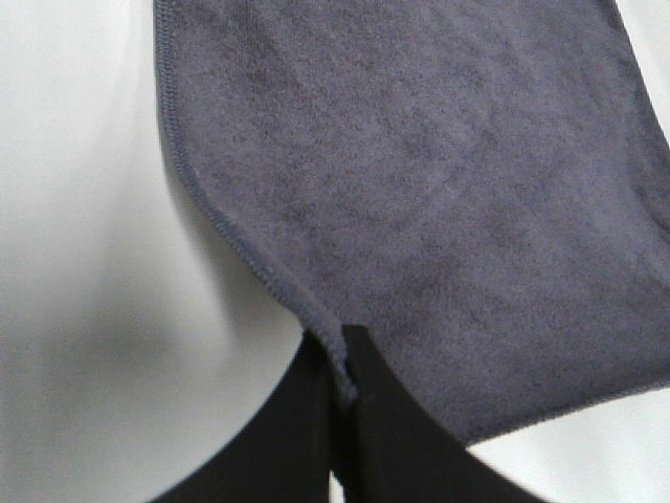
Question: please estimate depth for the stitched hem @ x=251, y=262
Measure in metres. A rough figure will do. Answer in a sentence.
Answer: The depth of the stitched hem @ x=251, y=262 is 0.18 m.

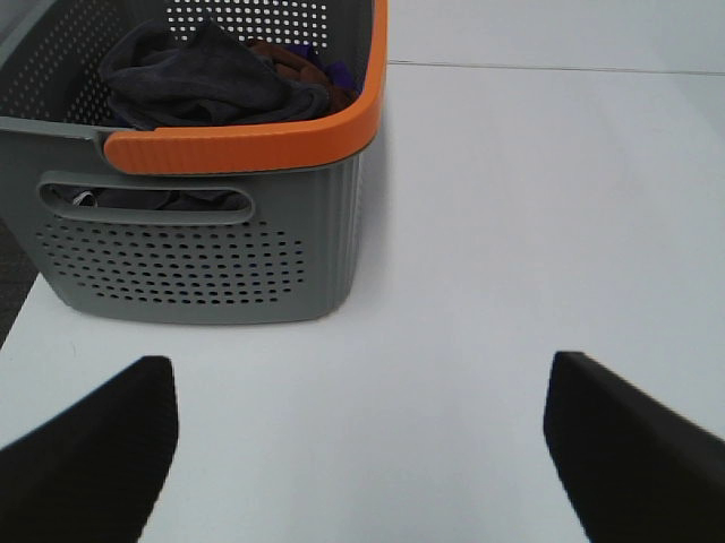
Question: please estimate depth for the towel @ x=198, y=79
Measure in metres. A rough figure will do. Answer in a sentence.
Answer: The depth of the towel @ x=198, y=79 is 0.45 m.

